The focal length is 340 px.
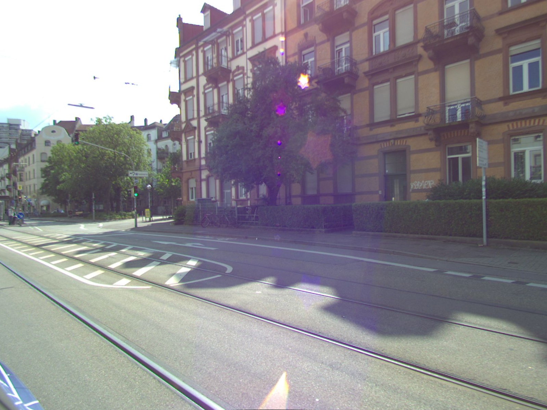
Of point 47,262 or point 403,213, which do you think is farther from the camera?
point 403,213

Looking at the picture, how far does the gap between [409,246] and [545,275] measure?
404cm

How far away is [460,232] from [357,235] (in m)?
3.75

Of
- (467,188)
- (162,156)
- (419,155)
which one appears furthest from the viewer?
(162,156)

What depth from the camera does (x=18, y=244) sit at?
1575cm

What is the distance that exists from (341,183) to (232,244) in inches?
385

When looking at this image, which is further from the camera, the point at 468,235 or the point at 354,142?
the point at 354,142

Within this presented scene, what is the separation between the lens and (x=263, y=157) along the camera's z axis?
15.6m

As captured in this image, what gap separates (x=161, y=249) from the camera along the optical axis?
11893 millimetres

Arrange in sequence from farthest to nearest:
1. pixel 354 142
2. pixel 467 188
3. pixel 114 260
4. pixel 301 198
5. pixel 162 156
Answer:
pixel 162 156, pixel 301 198, pixel 354 142, pixel 467 188, pixel 114 260

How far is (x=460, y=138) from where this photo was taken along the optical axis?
15564mm

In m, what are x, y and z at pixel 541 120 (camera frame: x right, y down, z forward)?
(10.63, -3.26, 13.47)

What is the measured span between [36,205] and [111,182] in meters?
45.3

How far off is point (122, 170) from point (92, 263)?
38.1 m

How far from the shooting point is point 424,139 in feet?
54.8

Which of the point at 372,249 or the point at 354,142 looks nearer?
the point at 372,249

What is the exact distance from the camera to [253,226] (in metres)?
19.1

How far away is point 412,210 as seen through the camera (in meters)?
11.6

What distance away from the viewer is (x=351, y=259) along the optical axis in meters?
8.68

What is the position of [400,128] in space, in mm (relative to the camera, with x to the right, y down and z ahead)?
(6556, -3827, 17548)

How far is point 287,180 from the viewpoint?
62.6ft

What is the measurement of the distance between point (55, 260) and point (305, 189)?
15010mm

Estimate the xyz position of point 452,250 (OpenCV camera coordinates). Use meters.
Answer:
(4.93, 1.21, 9.35)
